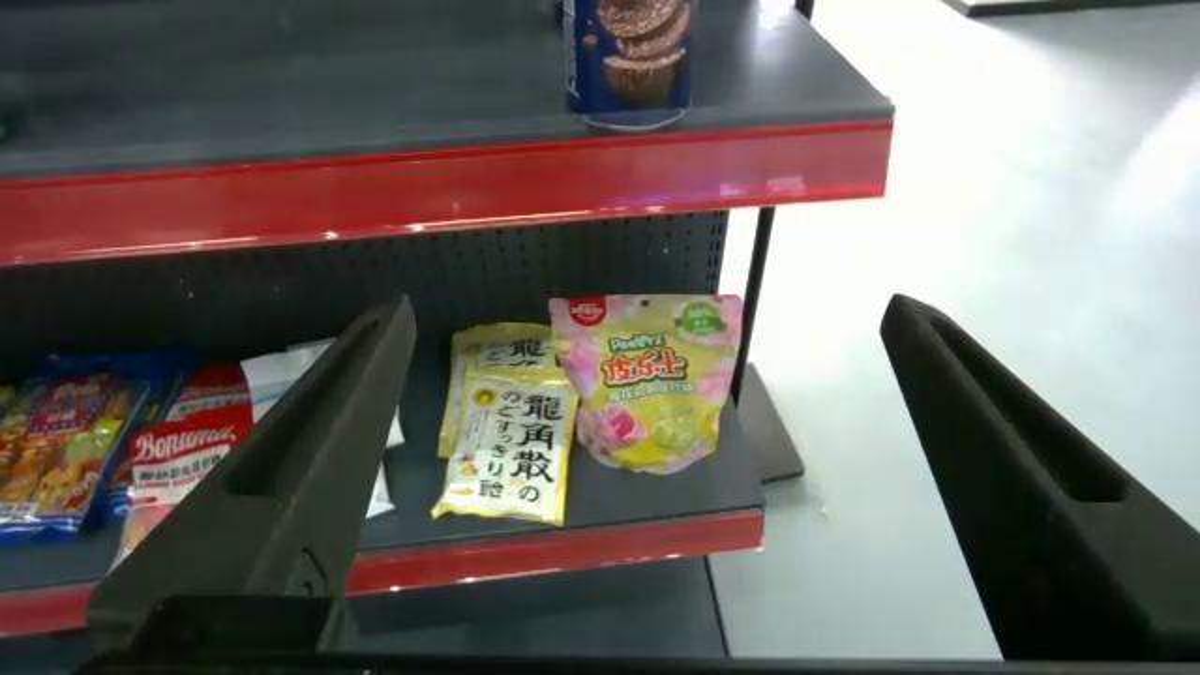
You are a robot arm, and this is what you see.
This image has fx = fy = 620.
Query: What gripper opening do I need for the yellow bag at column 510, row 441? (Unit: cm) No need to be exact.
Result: ~12 centimeters
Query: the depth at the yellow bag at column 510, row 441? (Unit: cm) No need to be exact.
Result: ~67 centimeters
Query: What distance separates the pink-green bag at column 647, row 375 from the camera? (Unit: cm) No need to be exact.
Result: ~60 centimeters
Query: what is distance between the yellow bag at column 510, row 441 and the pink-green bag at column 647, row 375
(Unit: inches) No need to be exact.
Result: ~7 inches
